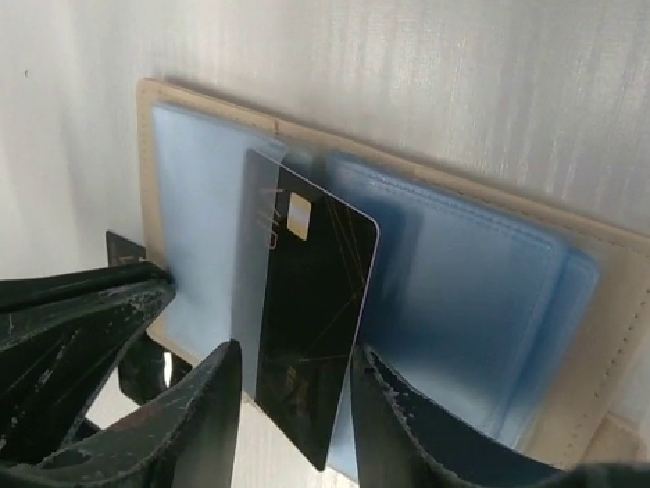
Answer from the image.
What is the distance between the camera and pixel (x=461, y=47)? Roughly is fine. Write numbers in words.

twelve centimetres

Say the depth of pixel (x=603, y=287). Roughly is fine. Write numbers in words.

twelve centimetres

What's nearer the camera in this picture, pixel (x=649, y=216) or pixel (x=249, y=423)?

pixel (x=649, y=216)

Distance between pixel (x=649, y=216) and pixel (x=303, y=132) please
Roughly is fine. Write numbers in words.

nine centimetres

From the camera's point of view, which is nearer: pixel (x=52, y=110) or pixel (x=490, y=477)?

pixel (x=490, y=477)

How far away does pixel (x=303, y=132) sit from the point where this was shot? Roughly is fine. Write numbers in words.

fifteen centimetres

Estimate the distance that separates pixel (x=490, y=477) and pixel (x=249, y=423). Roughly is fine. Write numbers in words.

fifteen centimetres

